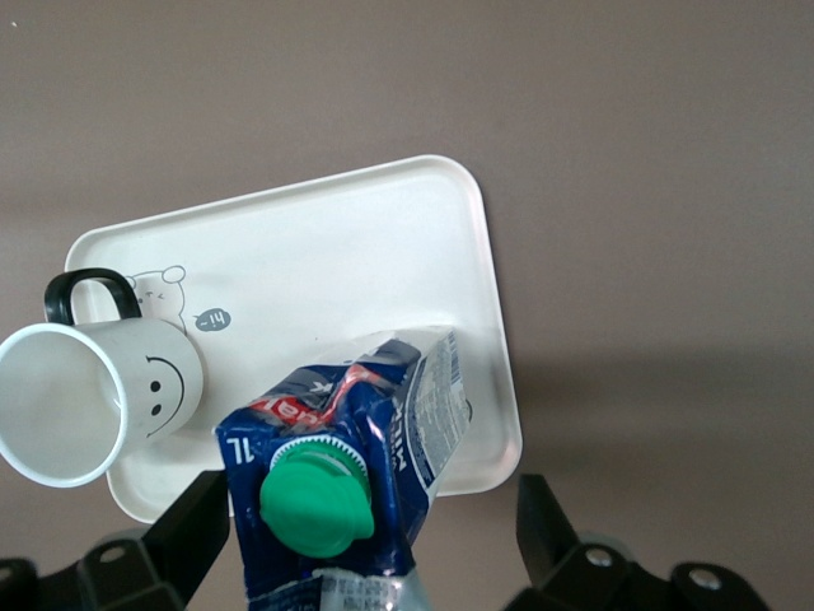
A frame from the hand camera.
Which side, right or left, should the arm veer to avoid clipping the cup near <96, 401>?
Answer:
right
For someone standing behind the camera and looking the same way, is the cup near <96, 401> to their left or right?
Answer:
left
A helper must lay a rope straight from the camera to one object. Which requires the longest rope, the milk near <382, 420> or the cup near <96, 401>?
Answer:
the cup
